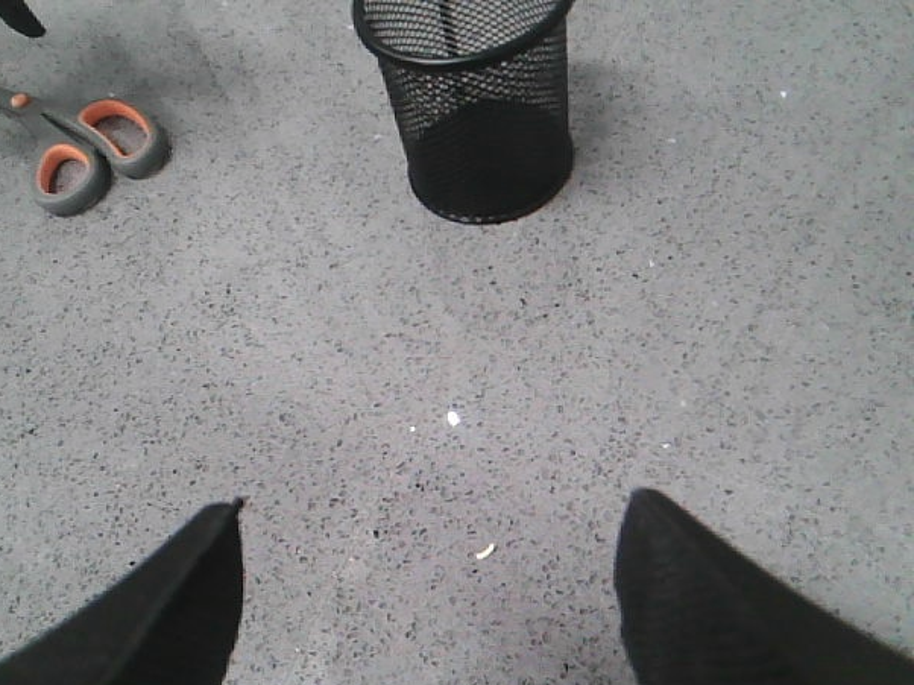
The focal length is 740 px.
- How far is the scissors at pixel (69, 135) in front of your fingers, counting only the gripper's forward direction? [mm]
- 355 millimetres
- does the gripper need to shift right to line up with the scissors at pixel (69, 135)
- no
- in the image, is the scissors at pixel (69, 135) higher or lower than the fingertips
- higher
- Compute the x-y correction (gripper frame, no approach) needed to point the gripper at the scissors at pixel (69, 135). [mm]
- left by 207 millimetres and up by 34 millimetres
